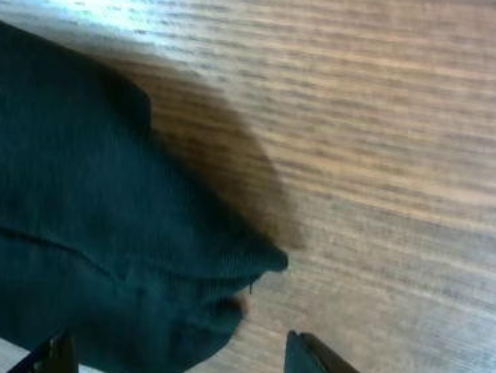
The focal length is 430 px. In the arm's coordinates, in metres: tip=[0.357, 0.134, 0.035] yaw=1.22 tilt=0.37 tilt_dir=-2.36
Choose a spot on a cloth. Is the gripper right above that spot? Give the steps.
Cloth: pixel (33, 248)
Spot straight below the gripper: (232, 278)
Error right in the picture ≈ -0.066 m
Error up in the picture ≈ 0.003 m
Picture right, in the arm's axes = (cos(yaw), sin(yaw)) = (cos(1.22), sin(1.22)) = (0.344, 0.939)
Picture up, in the arm's axes = (-sin(yaw), cos(yaw)) = (-0.939, 0.344)
Move = error right × picture right + error up × picture up = -0.066 × (0.344, 0.939) + 0.003 × (-0.939, 0.344) = (-0.026, -0.061) m
New position = tip + move = (0.357, 0.134) + (-0.026, -0.061) = (0.331, 0.073) m
Distance to move = √((-0.026)² + (-0.061)²) = 0.066 m
Lined up (within 0.02 m)? 0.066 ≥ 0.02, so no
